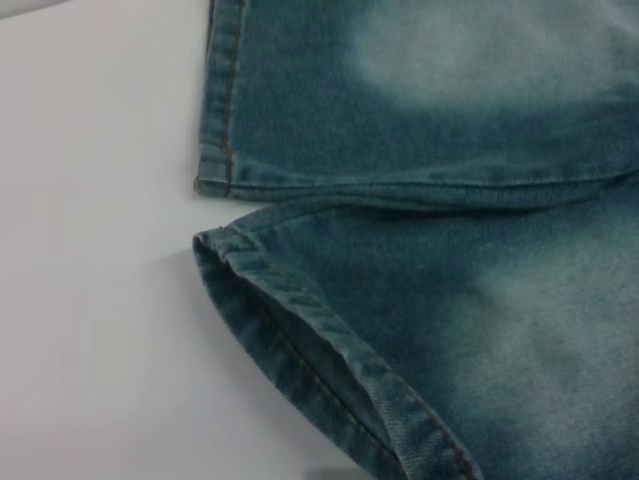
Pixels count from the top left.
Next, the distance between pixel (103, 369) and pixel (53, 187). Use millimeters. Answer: Straight line: 87 mm.
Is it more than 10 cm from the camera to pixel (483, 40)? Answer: Yes
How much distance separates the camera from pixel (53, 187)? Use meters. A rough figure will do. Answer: 0.26 m, roughly.
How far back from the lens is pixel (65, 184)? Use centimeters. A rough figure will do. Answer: Maybe 26 cm.
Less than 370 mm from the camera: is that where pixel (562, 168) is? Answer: Yes
